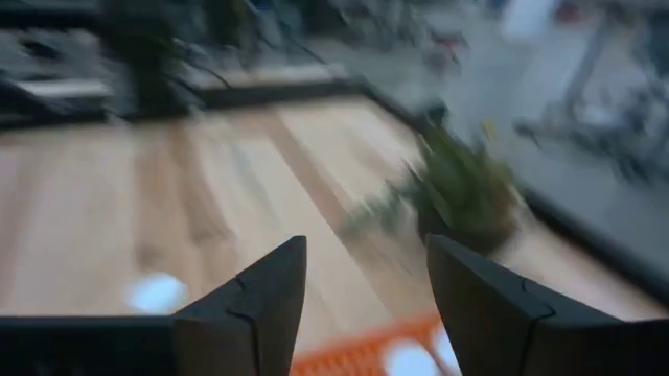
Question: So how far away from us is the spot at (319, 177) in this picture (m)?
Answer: 0.414 metres or so.

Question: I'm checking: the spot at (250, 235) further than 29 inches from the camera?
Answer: no

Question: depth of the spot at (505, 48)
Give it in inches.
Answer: Looks like 149.5 inches.

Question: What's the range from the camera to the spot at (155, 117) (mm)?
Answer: About 498 millimetres.

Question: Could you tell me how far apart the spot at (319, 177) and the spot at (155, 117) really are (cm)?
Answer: About 27.6 centimetres apart.

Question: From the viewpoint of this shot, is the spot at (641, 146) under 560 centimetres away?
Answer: yes

